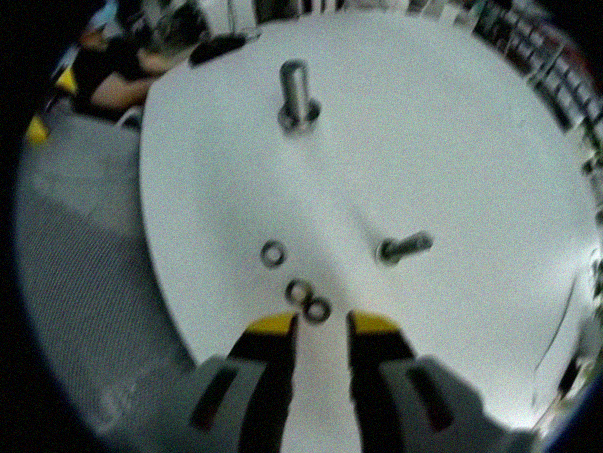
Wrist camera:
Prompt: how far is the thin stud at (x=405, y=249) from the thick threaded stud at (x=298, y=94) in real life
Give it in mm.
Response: Estimated: 130 mm.

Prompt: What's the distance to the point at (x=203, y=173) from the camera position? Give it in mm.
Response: About 167 mm from the camera.

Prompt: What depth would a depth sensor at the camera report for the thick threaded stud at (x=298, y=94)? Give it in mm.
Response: Maybe 126 mm.

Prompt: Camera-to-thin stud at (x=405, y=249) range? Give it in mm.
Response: It's 97 mm away.

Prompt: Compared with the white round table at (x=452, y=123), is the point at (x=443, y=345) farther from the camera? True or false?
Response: False.

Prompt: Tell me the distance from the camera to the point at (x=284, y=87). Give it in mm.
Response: Depth: 121 mm.

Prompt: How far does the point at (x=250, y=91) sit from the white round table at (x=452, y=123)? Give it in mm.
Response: 247 mm

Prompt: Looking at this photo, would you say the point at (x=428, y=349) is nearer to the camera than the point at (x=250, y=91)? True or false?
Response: True.

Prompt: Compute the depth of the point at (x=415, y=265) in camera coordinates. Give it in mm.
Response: It's 138 mm away.

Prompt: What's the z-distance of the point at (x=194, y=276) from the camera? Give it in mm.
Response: 146 mm, roughly.

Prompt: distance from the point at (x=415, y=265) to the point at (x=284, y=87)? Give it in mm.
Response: Roughly 170 mm in a straight line.

